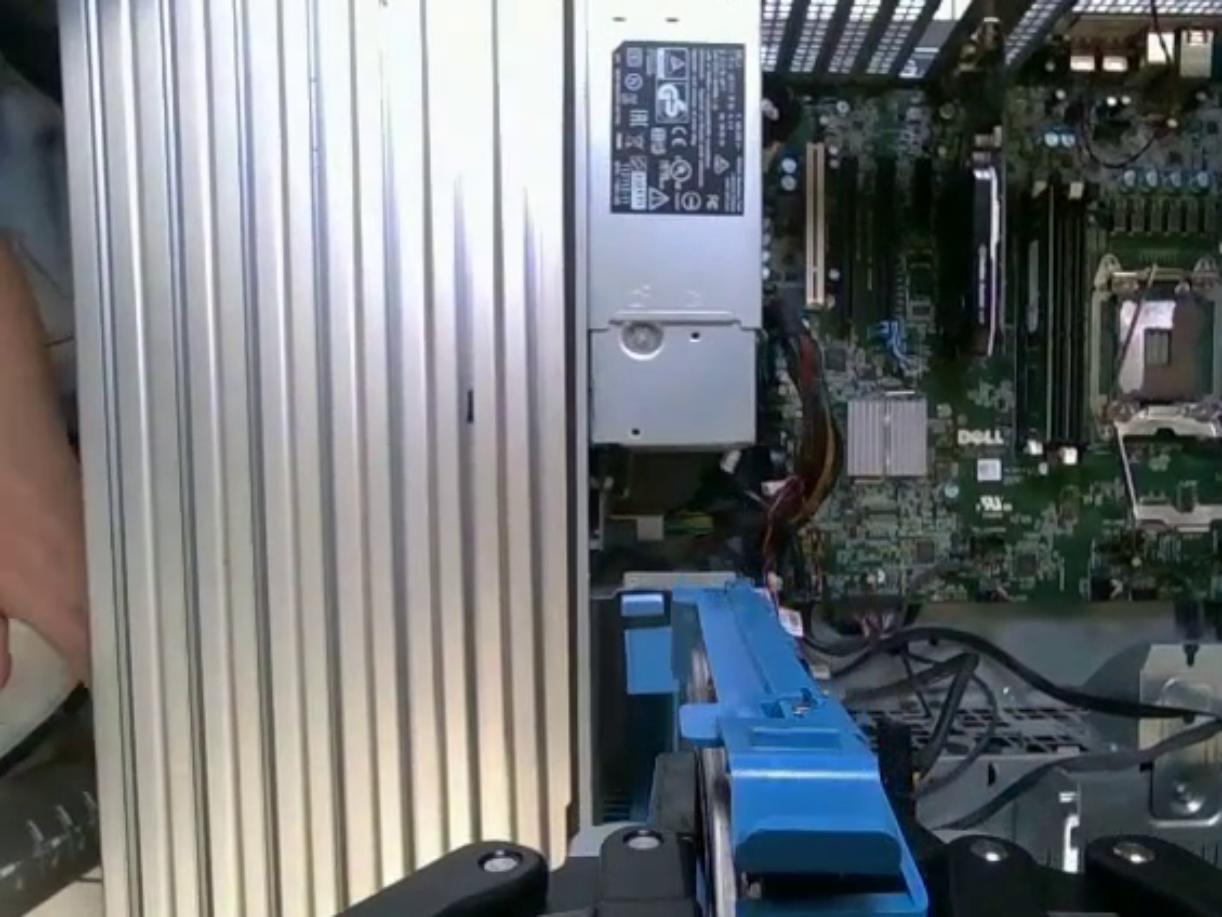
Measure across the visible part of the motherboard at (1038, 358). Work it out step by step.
Real size ~ 29.0 cm
Endpoints: (1036, 81), (1041, 598)
Size in pixels = sqrt((1041 - 1036)**2 + (598 - 81)**2) = 517 px
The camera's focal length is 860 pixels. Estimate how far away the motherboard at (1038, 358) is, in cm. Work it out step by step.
Distance = focal length * real size / size in pixels = 860 * 29.0 / 517 = 48.2 cm
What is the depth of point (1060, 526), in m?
0.487
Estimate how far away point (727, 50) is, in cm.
32.2
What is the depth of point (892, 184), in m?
0.473
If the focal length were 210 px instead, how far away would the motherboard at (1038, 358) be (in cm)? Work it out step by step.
Distance = focal length * real size / size in pixels = 210 * 29.0 / 517 = 11.8 cm
